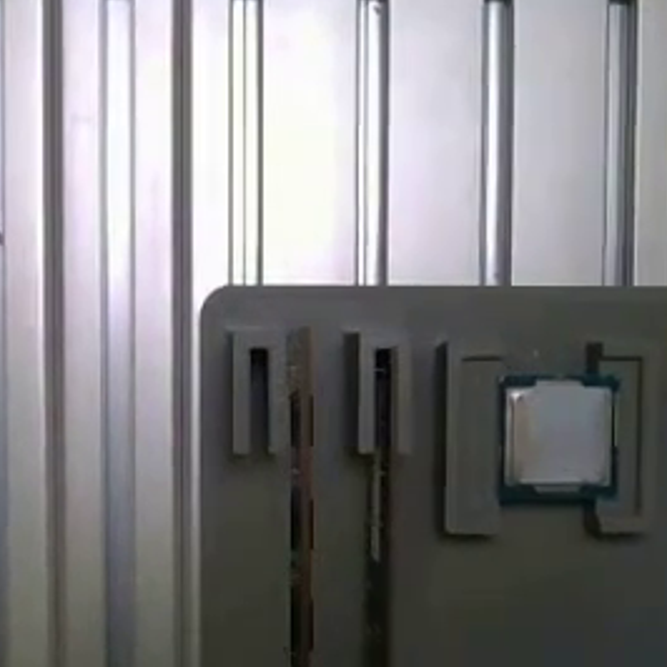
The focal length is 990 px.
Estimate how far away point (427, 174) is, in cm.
31.0
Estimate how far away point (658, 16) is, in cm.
31.0
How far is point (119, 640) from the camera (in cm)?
31.5
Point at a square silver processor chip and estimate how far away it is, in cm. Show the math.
Position in the image: (560, 417)
Endpoints: (559, 379), (559, 492)
Size in the image = 492 - 379 = 113 px
Actual size ≈ 3.4 cm
Depth = focal length * actual size / size in the image = 990 * 3.4 / 113 = 29.8 cm
